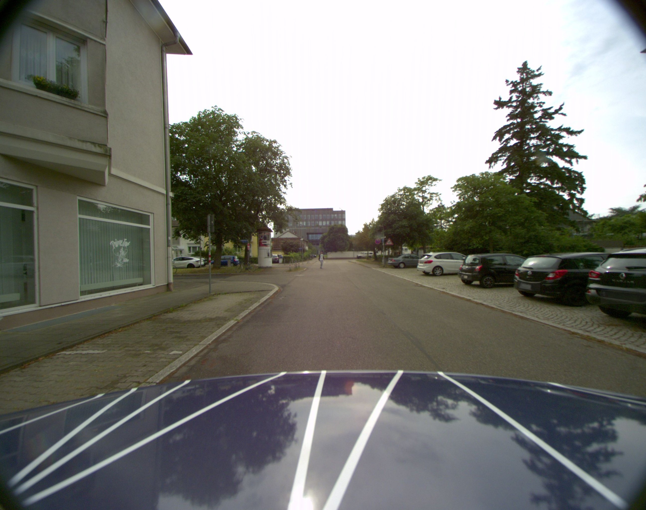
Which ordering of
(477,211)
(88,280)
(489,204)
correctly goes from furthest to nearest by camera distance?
(477,211) > (489,204) > (88,280)

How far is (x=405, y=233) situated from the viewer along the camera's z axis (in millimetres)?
22979

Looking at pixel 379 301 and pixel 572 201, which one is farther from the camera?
pixel 572 201

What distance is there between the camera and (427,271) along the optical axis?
14960 millimetres

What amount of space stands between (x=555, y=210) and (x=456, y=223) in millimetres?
26809

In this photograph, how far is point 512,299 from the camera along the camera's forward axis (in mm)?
7914

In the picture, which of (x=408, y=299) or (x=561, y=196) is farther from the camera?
(x=561, y=196)

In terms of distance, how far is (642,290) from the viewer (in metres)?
4.34

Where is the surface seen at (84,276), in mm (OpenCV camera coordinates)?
(-6581, 526, 6219)

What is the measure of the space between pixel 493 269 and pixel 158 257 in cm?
1343

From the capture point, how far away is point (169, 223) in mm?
9118

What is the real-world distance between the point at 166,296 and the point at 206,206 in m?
12.5

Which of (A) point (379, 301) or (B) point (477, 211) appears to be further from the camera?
(B) point (477, 211)

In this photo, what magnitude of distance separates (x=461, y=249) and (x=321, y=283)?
2503 cm

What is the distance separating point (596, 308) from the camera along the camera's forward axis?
485cm

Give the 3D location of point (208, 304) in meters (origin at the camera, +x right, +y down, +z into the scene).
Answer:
(-3.92, 1.58, 7.66)

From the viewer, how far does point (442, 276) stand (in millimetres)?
15015

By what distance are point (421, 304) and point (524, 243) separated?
74.9ft

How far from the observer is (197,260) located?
2740 centimetres

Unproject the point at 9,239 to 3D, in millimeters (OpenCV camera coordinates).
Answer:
(-6629, -371, 4779)

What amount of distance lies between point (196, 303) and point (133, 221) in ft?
12.0

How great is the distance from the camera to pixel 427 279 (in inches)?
556

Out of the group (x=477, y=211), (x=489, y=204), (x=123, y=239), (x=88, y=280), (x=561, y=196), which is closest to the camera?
(x=88, y=280)
